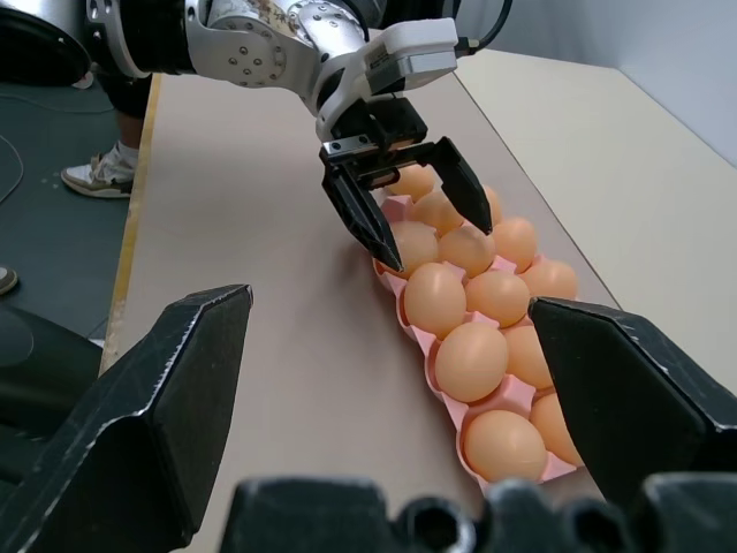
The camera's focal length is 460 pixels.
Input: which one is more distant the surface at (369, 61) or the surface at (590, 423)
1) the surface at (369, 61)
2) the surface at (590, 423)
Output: 1
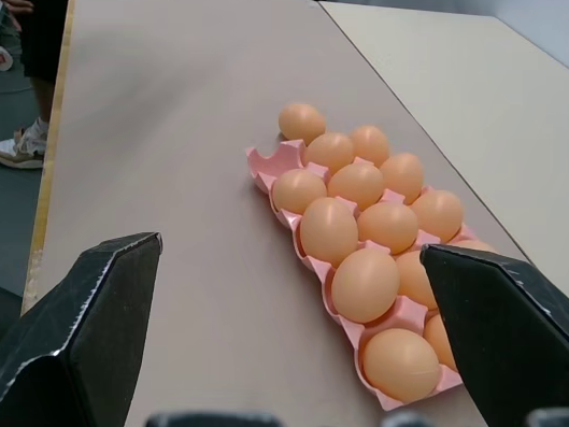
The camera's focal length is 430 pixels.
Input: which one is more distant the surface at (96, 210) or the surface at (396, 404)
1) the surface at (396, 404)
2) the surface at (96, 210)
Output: 2
